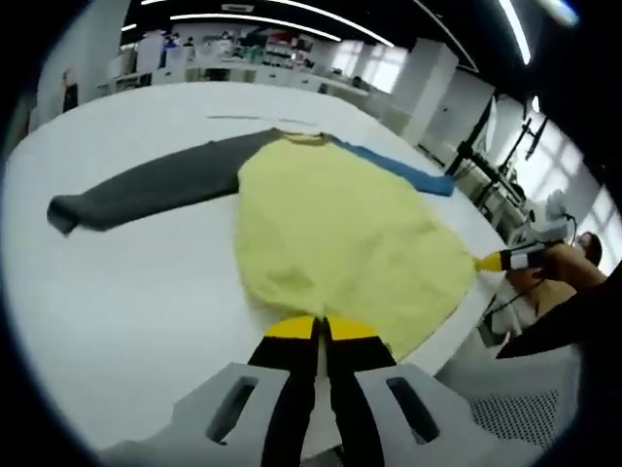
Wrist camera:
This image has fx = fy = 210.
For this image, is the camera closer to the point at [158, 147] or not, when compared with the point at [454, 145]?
Yes.
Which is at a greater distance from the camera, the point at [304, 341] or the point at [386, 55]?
The point at [386, 55].
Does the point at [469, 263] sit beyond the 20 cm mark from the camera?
Yes.
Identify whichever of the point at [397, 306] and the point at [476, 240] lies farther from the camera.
The point at [476, 240].
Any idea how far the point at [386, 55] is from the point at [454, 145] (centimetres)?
Approximately 288.5 cm.
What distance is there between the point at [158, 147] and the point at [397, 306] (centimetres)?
Approximately 41.0 cm.
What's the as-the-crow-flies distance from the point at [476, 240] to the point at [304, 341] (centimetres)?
Approximately 46.5 cm.
